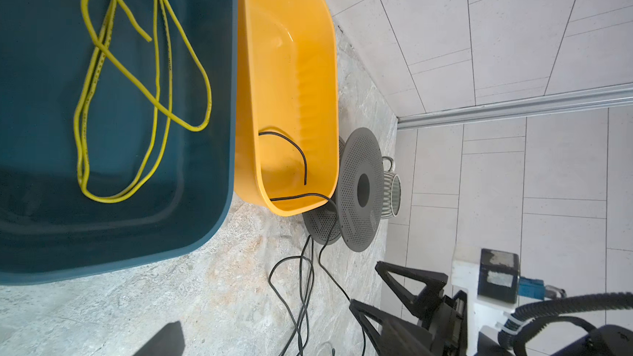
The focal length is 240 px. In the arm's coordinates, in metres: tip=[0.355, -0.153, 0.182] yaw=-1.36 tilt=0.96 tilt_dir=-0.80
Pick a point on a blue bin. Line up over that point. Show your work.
Blue bin: pixel (25, 230)
Spot straight below the gripper: (119, 258)
Error right in the picture ≈ -0.054 m
Error up in the picture ≈ 0.030 m
Picture right, in the arm's axes = (cos(yaw), sin(yaw)) = (cos(-1.36), sin(-1.36)) = (0.209, -0.978)
Picture up, in the arm's axes = (-sin(yaw), cos(yaw)) = (0.978, 0.209)
Move = error right × picture right + error up × picture up = -0.054 × (0.209, -0.978) + 0.030 × (0.978, 0.209) = (0.018, 0.059) m
New position = tip + move = (0.355, -0.153) + (0.018, 0.059) = (0.373, -0.094) m
Distance to move = √(0.018² + 0.059²) = 0.062 m
Lined up to begin with (within 0.02 m)? 0.062 ≥ 0.02, so no
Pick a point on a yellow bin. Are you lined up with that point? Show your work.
Yellow bin: pixel (288, 69)
Spot straight below the gripper: (119, 258)
Error right in the picture ≈ 0.209 m
Error up in the picture ≈ 0.214 m
Picture right, in the arm's axes = (cos(yaw), sin(yaw)) = (cos(-1.36), sin(-1.36)) = (0.209, -0.978)
Picture up, in the arm's axes = (-sin(yaw), cos(yaw)) = (0.978, 0.209)
Move = error right × picture right + error up × picture up = 0.209 × (0.209, -0.978) + 0.214 × (0.978, 0.209) = (0.253, -0.160) m
New position = tip + move = (0.355, -0.153) + (0.253, -0.160) = (0.608, -0.313) m
Distance to move = √(0.253² + (-0.160)²) = 0.299 m
Lined up (within 0.02 m)? 0.299 ≥ 0.02, so no
